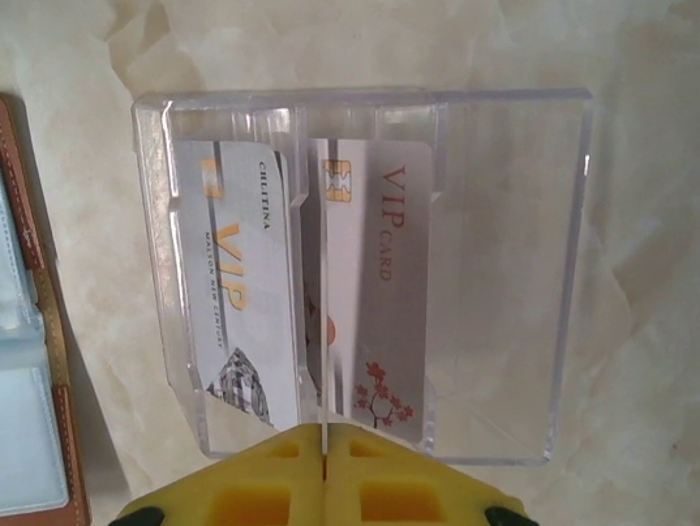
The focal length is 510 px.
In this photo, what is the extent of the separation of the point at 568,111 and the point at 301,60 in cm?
9.6

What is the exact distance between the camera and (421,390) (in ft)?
0.461

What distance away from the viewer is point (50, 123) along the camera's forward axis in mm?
158

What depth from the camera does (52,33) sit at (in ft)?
0.493

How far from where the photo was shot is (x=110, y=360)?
18.4 cm

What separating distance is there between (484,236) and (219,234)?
0.100 metres

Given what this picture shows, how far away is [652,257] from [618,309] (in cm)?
2.4

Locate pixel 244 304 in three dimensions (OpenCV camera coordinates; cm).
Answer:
(-3.1, 1.2, 14.8)

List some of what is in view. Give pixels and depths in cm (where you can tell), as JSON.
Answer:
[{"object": "credit cards", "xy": [240, 291], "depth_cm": 14.7}, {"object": "clear tray", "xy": [506, 278]}]

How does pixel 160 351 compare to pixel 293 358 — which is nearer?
pixel 293 358

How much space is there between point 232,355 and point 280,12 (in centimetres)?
10.9

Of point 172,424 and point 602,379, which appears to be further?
point 602,379

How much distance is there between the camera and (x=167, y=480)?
8.01 inches

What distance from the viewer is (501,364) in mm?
212

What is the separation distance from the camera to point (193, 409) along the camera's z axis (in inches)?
7.71

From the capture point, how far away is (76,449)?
17.9 cm

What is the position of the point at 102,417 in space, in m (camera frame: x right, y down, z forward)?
(-0.095, 0.059, 0.191)

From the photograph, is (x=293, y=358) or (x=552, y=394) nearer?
(x=293, y=358)
